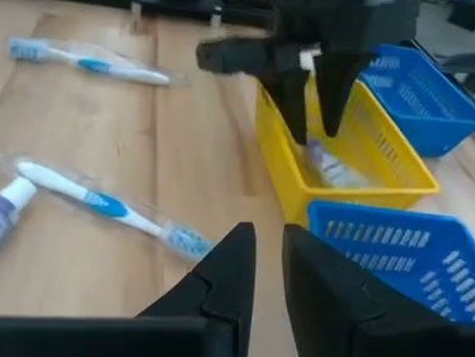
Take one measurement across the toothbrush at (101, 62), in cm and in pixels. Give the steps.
Physical span ≈ 15.8 cm
Edge pixels: (9, 44), (167, 75)
Span in pixels = √((167 - 9)² + (75 - 44)²) = 161 px
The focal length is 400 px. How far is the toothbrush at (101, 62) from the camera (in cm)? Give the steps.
Distance from the camera = focal length · physical span / span in pixels = 400 · 15.8 / 161 = 39.3 cm
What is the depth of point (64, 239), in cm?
26.1
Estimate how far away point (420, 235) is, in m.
0.271
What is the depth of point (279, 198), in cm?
32.1
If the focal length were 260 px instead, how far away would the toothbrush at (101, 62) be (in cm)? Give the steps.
Distance from the camera = focal length · physical span / span in pixels = 260 · 15.8 / 161 = 25.5 cm
